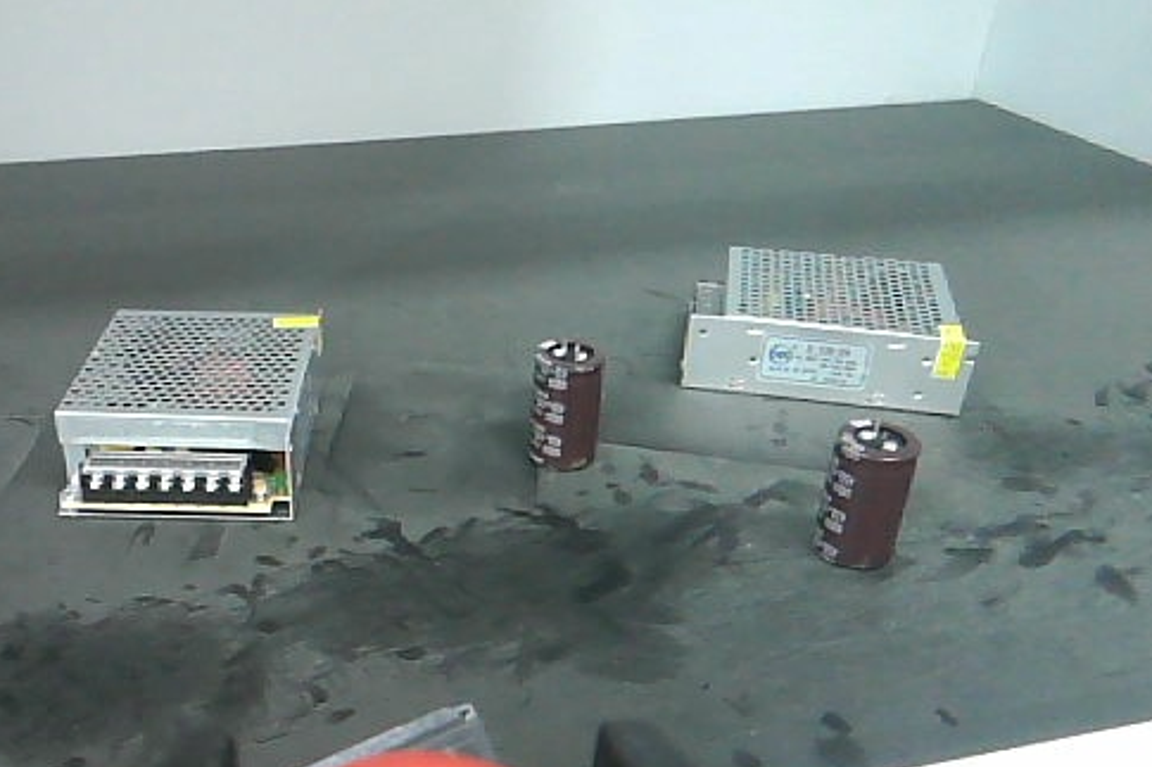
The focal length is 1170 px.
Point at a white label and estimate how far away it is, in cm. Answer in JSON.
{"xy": [792, 362], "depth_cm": 56.5}
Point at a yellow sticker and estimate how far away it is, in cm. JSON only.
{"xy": [951, 352], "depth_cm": 54.3}
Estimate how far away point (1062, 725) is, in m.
0.38
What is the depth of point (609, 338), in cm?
63.6
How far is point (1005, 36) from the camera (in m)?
1.03
